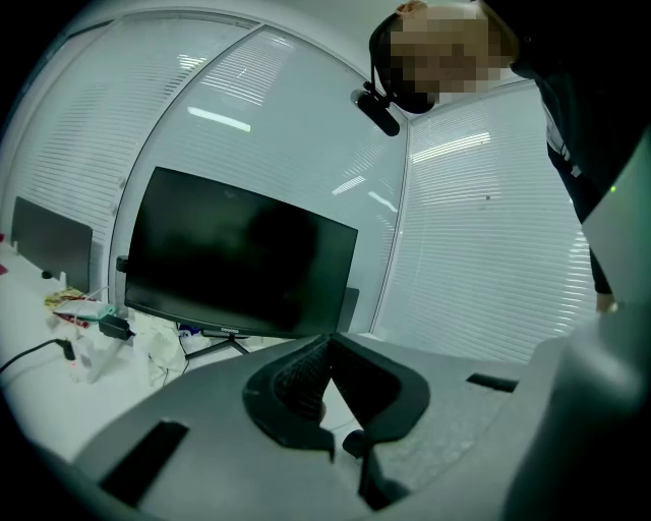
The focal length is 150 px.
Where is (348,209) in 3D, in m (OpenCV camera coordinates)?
(0.107, -0.234, 0.695)

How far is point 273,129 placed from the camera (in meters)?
0.48

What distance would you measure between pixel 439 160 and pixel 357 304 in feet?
3.18

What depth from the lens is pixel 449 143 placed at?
2.076ft

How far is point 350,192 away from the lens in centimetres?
69.2

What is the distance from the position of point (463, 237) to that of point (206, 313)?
982 mm

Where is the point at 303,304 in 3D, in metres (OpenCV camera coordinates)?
(-0.061, 0.128, 0.416)

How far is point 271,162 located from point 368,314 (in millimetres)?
887

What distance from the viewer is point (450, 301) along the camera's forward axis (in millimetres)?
565

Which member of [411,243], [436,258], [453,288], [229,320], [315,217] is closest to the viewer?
[229,320]

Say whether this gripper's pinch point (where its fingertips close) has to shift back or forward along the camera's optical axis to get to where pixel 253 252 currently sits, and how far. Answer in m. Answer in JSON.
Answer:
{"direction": "forward", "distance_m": 0.245}

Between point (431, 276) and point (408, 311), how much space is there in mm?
220

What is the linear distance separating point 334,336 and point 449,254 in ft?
2.52

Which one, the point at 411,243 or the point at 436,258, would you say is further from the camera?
the point at 411,243

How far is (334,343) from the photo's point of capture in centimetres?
9.8

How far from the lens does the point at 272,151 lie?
0.50m

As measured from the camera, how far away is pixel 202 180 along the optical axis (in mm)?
290

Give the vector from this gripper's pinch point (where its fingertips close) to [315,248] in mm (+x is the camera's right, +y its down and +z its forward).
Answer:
(-35, -82, 315)

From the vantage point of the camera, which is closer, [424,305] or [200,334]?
[200,334]

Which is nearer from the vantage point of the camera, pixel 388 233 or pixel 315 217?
pixel 315 217

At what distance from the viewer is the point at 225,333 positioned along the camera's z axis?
16.27 inches

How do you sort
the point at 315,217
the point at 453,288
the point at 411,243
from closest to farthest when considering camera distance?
the point at 315,217
the point at 453,288
the point at 411,243

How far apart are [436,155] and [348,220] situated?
72.2 cm

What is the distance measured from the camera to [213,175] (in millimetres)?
415

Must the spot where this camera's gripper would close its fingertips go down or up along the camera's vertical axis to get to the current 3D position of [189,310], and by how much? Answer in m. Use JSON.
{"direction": "down", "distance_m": 0.073}

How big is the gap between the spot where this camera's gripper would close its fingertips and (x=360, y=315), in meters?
0.77

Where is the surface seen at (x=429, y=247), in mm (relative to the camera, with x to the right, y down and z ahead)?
(534, -57, 699)
